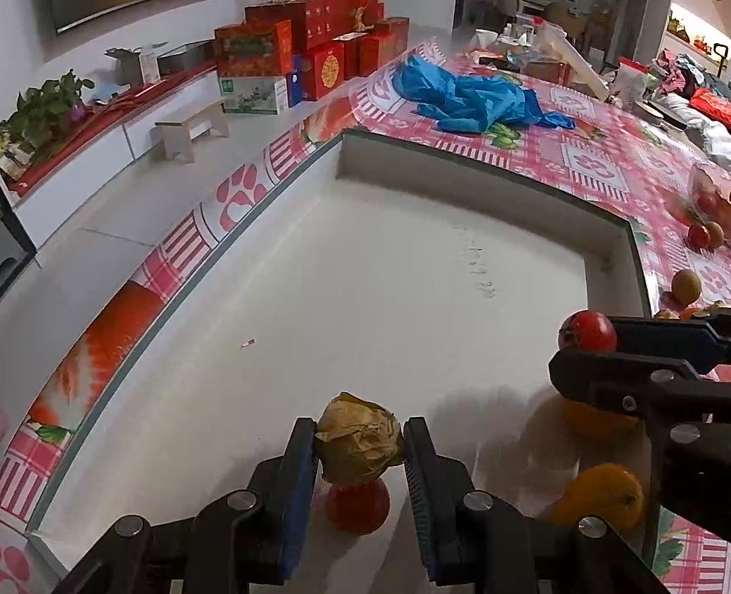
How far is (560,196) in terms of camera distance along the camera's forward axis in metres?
0.222

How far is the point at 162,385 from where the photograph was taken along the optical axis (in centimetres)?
14.5

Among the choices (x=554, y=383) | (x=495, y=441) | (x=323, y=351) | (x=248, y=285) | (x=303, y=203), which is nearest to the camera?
(x=554, y=383)

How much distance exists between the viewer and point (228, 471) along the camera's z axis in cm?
13.1

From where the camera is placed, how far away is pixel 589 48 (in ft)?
11.896

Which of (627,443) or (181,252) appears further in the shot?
(181,252)

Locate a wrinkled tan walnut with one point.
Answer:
(358, 446)

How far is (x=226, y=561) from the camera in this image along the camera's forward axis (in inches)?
2.14

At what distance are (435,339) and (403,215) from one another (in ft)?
0.311

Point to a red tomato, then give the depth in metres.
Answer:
(358,506), 0.109 metres

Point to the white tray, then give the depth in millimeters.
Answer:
[419,292], 196 millimeters

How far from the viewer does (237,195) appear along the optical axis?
0.208 meters

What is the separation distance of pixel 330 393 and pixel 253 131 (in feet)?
5.532

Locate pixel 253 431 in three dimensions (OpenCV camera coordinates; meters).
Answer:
(-0.046, 0.054, 0.143)

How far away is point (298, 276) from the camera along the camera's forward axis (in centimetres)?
20.0

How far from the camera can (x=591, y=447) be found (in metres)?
0.141

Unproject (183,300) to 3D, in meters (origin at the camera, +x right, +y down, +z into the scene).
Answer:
(-0.078, 0.000, 0.149)

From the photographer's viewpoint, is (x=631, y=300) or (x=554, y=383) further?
(x=631, y=300)

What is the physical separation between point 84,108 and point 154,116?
0.322m

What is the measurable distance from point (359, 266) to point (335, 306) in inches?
1.20
